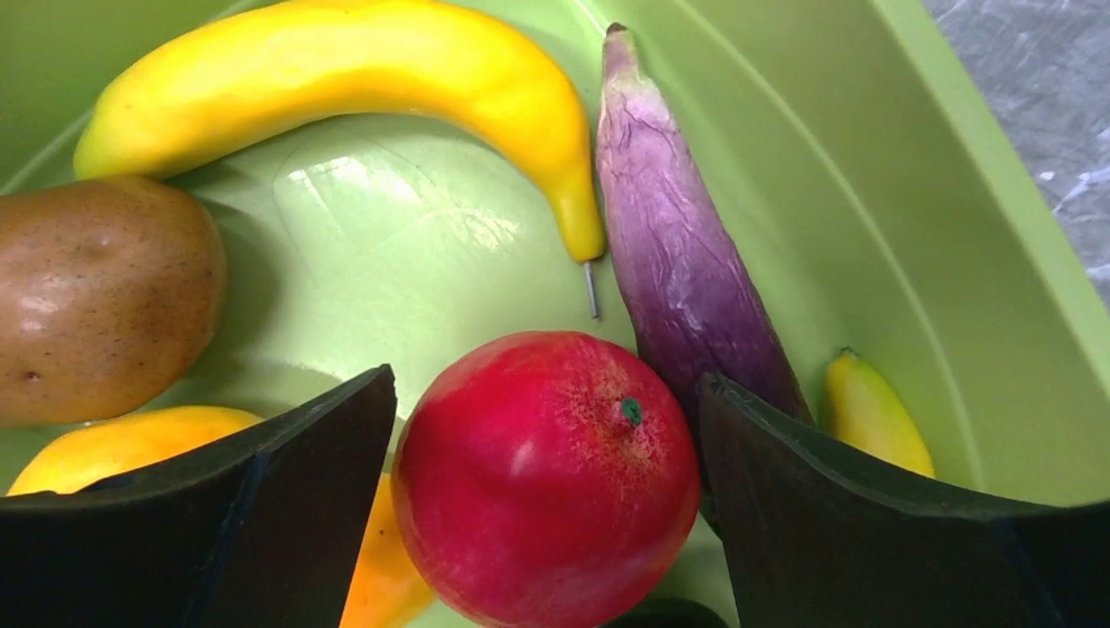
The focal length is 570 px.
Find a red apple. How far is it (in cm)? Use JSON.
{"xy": [549, 489], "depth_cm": 11.7}
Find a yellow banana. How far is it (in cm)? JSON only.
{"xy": [872, 425], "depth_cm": 16.9}
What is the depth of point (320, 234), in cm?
18.9
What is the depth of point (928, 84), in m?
0.114
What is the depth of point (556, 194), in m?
0.175
